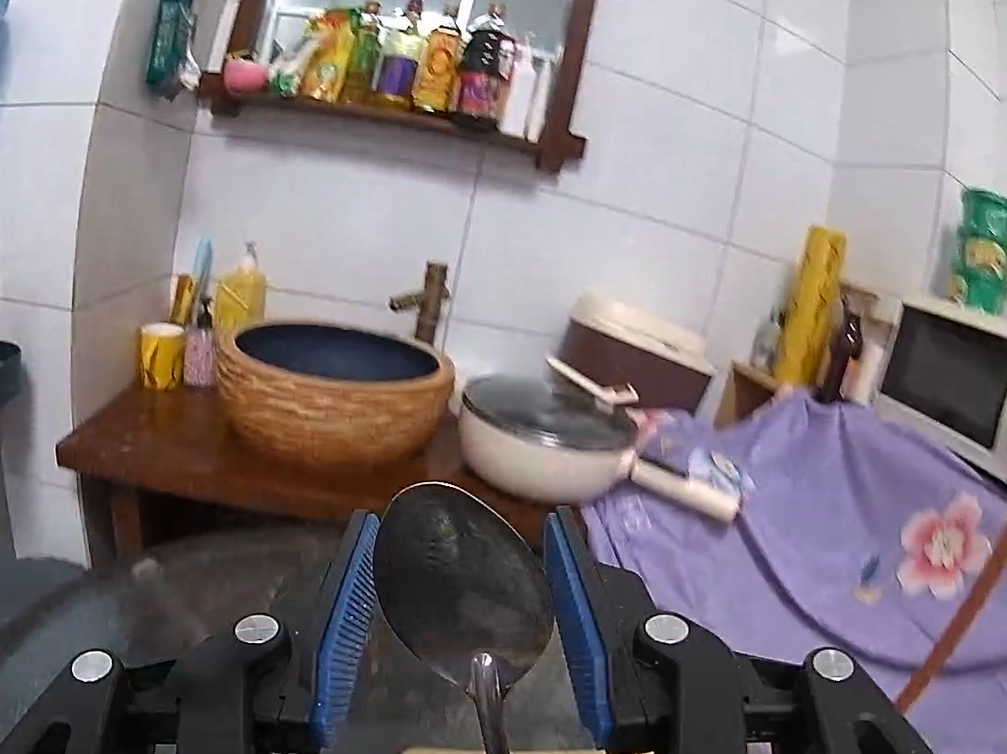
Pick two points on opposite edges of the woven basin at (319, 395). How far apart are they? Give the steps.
Physical span ≈ 33.7 cm
Edge pixels: (217, 376), (441, 417)
Apparent span = √((441 - 217)² + (417 - 376)²) = 228 px
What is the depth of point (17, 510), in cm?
74.4
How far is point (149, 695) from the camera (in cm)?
6.4
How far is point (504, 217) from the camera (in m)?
1.119
